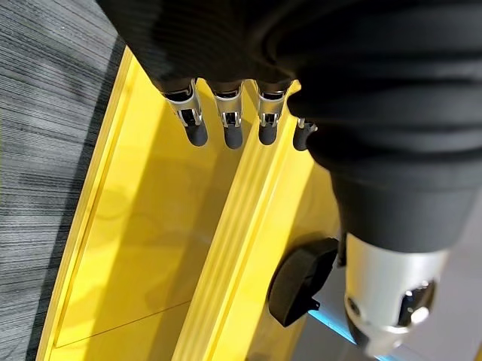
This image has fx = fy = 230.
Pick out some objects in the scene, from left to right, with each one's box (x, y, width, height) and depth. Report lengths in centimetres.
- black plastic part: [185, 121, 23, 26], 16.0 cm
- black plastic part: [223, 124, 20, 26], 17.7 cm
- black plastic part: [293, 123, 20, 28], 15.8 cm

